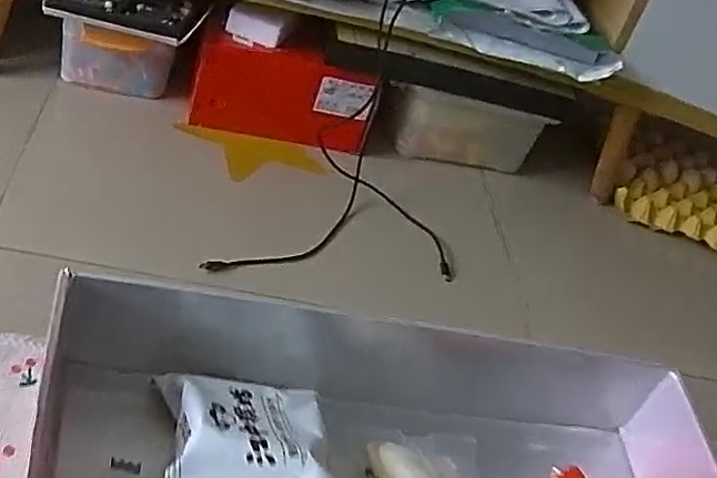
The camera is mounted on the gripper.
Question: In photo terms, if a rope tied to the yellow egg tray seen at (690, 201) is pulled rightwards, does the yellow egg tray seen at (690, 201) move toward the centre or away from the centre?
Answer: Away from the centre.

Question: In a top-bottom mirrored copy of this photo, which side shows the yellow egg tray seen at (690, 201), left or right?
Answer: Right.

